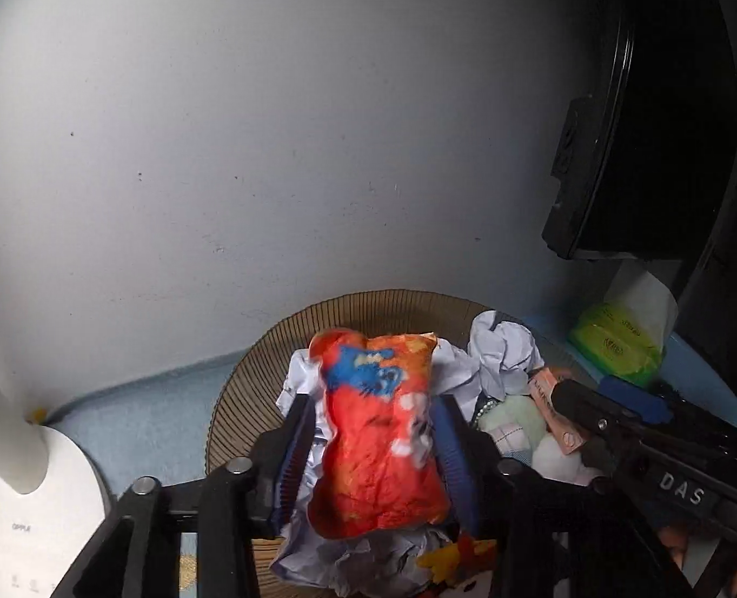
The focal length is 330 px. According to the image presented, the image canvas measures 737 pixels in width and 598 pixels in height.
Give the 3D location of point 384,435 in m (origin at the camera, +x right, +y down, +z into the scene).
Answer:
(0.006, 0.052, 0.119)

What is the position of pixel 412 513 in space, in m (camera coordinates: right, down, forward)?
(0.016, 0.078, 0.102)

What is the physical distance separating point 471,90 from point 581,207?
0.384 feet

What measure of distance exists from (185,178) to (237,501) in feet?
0.530

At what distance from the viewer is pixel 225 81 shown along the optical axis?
13.5 centimetres

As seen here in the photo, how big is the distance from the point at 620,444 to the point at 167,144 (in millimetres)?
257

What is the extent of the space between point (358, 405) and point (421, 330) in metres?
0.155

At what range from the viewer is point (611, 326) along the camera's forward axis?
0.340 m

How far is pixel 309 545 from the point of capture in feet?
0.343

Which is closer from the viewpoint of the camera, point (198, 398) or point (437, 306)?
point (198, 398)

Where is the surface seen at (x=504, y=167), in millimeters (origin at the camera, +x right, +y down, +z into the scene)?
(116, -115, 253)

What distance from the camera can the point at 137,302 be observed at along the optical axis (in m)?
0.176

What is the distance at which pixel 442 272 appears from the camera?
11.51 inches

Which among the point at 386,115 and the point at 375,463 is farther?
the point at 386,115

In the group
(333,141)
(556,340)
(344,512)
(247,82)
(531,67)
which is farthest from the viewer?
(556,340)

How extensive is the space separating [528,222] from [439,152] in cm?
14.6

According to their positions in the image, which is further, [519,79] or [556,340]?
[556,340]

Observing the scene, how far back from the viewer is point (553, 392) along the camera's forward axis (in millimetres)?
161

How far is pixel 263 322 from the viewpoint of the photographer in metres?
0.233

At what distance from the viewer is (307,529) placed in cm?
10.9

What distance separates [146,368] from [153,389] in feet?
0.060

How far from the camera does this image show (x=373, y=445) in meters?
0.117

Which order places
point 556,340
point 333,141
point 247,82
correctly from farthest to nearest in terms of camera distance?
1. point 556,340
2. point 333,141
3. point 247,82
